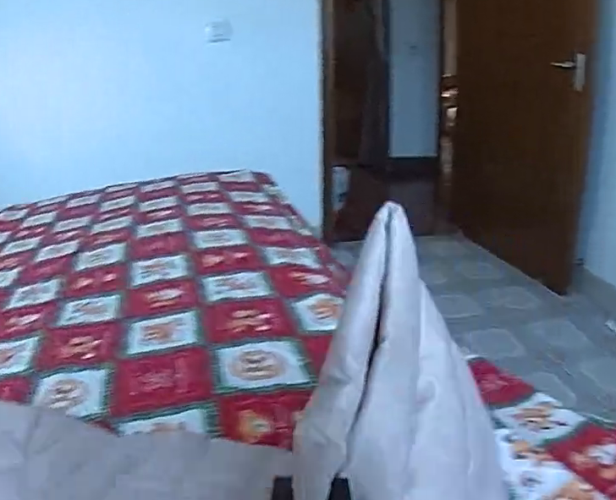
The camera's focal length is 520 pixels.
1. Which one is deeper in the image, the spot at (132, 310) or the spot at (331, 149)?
the spot at (331, 149)
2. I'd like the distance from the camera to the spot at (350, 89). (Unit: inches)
154.3 inches
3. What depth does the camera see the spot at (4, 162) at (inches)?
76.4 inches
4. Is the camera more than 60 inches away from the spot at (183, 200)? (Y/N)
N
